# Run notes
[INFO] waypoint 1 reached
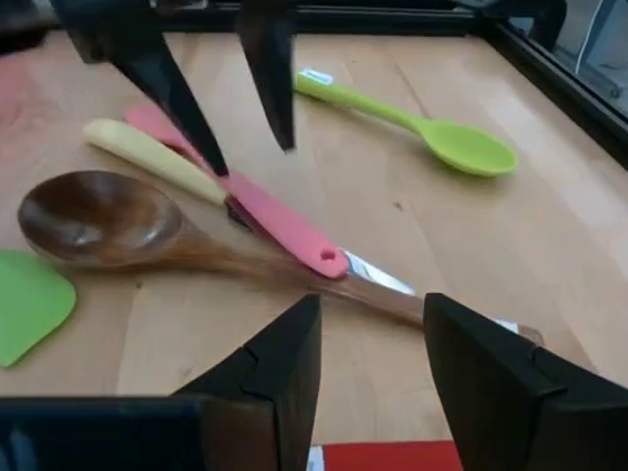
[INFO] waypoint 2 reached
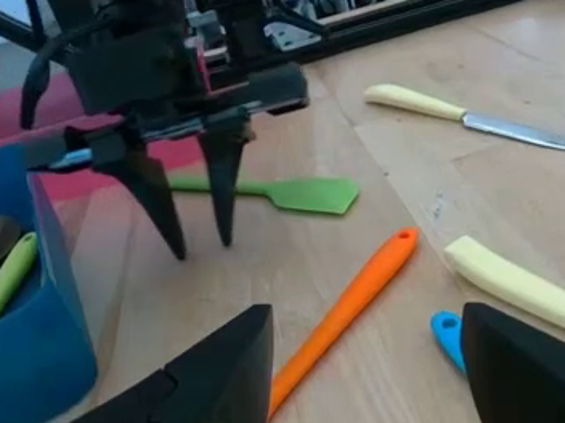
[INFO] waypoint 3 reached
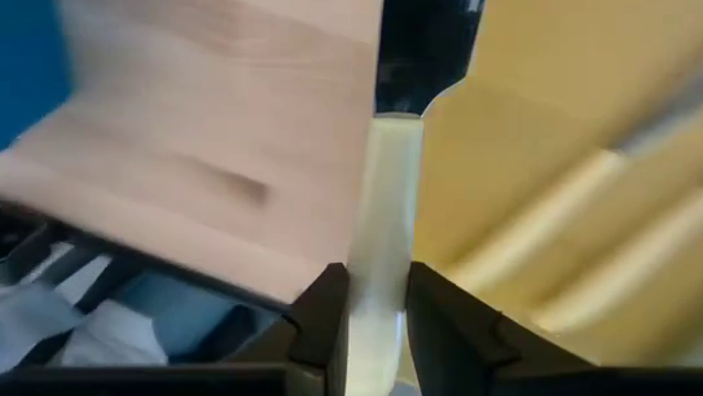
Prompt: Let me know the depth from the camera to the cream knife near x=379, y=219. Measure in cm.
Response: 9.7 cm

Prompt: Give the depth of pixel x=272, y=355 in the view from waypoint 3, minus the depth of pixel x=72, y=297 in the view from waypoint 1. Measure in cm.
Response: -11.9 cm

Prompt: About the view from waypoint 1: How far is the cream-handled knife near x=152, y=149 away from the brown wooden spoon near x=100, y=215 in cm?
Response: 6.3 cm

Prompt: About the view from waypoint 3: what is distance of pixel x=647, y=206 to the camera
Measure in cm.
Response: 20.6 cm

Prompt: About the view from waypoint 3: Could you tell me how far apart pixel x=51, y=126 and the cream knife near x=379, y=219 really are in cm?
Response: 25.1 cm

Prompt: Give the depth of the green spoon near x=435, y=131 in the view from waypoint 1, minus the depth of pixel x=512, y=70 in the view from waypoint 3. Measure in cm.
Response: 8.3 cm

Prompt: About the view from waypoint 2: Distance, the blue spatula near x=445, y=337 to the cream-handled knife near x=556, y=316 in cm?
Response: 4.9 cm

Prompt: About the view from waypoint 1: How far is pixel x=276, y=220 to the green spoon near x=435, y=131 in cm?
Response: 13.4 cm

